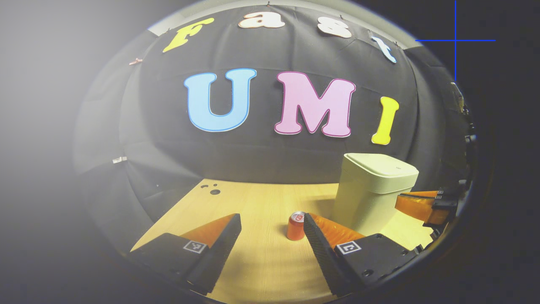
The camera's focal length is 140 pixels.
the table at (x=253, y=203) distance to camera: 0.561 m
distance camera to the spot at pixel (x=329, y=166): 0.639 m
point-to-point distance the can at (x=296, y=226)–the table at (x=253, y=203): 0.281 m
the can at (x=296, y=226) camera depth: 0.322 m
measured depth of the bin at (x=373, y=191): 0.224 m
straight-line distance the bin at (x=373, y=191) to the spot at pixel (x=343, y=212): 0.157 m
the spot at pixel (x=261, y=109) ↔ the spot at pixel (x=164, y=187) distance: 0.735 m
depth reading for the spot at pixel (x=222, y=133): 0.563 m
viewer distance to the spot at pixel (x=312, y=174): 0.666 m
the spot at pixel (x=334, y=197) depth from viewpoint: 0.578 m
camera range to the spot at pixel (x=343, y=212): 0.338 m
